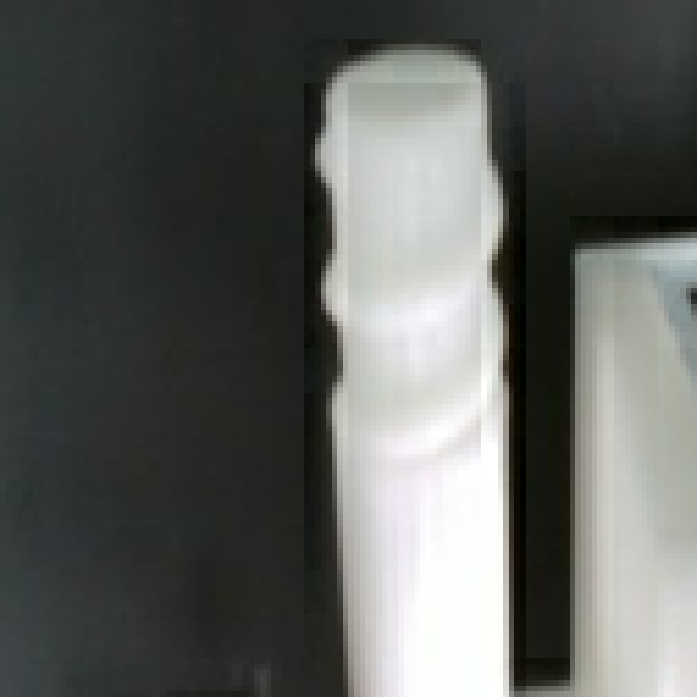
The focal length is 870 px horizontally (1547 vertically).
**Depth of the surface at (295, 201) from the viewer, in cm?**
The camera is 10.9 centimetres from the surface at (295, 201).

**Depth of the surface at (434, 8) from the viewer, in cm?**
The camera is 10.2 centimetres from the surface at (434, 8).

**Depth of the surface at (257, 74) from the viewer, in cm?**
The camera is 10.5 centimetres from the surface at (257, 74).

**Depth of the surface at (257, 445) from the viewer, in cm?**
The camera is 11.6 centimetres from the surface at (257, 445).

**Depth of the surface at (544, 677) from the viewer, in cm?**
The camera is 12.2 centimetres from the surface at (544, 677).

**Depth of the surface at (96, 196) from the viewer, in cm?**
The camera is 10.9 centimetres from the surface at (96, 196).

